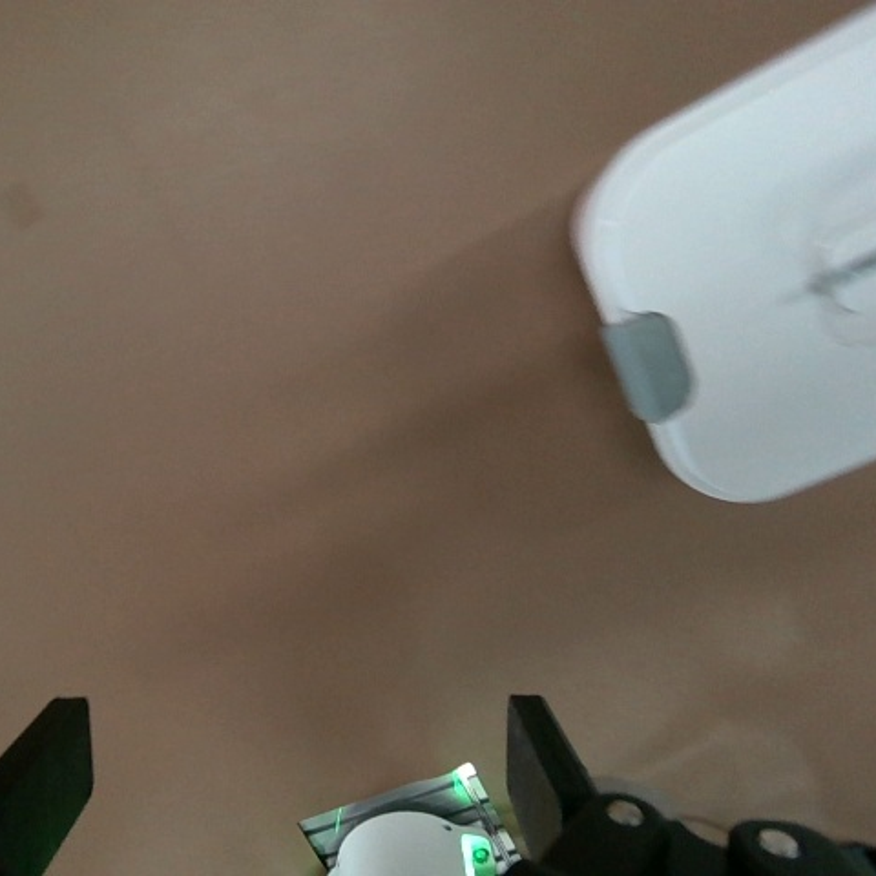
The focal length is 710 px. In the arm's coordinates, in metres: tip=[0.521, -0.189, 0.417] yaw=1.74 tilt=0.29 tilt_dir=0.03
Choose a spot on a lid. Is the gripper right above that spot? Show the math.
Lid: pixel (750, 236)
Where the gripper would land: (351, 328)
Error right in the picture ~ 0.223 m
Error up in the picture ~ 0.078 m
Picture right, in the arm's axes = (cos(yaw), sin(yaw)) = (cos(1.74), sin(1.74)) = (-0.168, 0.986)
Picture up, in the arm's axes = (-sin(yaw), cos(yaw)) = (-0.986, -0.168)
Move = error right * picture right + error up * picture up = 0.223 * (-0.168, 0.986) + 0.078 * (-0.986, -0.168) = (-0.114, 0.207) m
Goal = tip + move = (0.521, -0.189) + (-0.114, 0.207) = (0.407, 0.018) m
Length of the move = sqrt((-0.114)**2 + 0.207**2) = 0.236 m
Lined up (within 0.02 m)? 0.236 >= 0.02, so no
